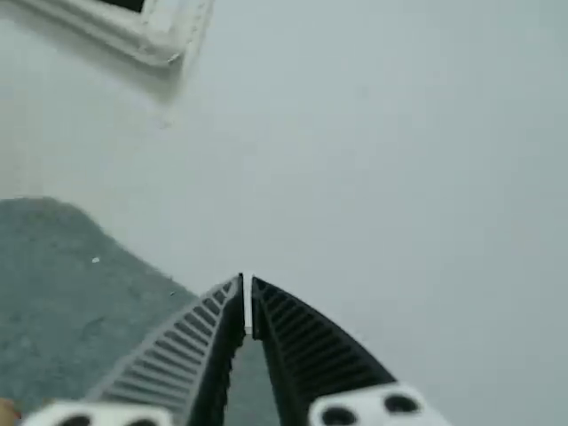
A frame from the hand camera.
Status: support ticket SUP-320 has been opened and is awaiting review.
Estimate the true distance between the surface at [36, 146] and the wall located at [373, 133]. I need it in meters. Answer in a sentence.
I get 0.348 metres.

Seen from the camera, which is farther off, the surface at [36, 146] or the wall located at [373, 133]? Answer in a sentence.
The surface at [36, 146] lies farther out.

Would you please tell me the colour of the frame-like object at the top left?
The frame-like object is white, with a dark area inside it.

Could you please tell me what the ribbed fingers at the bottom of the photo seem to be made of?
Rubber or flexible plastic

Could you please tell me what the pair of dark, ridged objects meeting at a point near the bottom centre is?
They are the fingers of a gripper.

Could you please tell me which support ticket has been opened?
The support ticket that has been opened is SUP-320.

